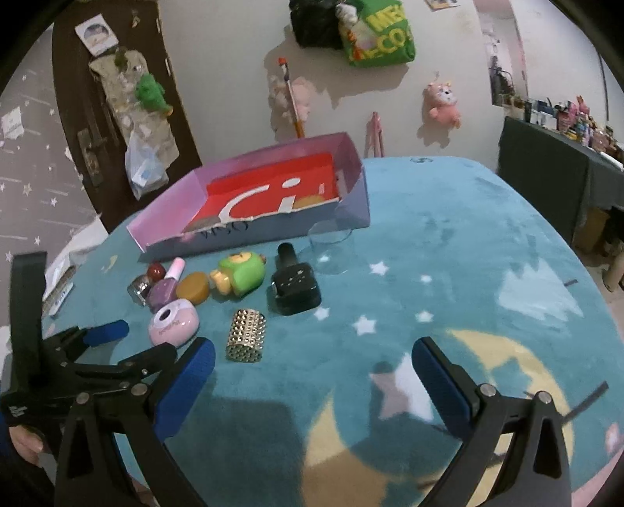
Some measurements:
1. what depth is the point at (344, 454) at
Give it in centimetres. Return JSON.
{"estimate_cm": 9.8}
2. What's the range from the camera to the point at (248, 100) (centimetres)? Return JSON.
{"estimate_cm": 101.9}
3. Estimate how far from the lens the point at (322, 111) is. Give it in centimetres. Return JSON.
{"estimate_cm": 102.9}
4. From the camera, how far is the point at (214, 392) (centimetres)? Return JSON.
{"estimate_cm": 14.0}
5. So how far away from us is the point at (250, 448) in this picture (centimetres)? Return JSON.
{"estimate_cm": 10.8}
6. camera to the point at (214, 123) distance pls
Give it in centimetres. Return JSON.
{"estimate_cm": 111.6}
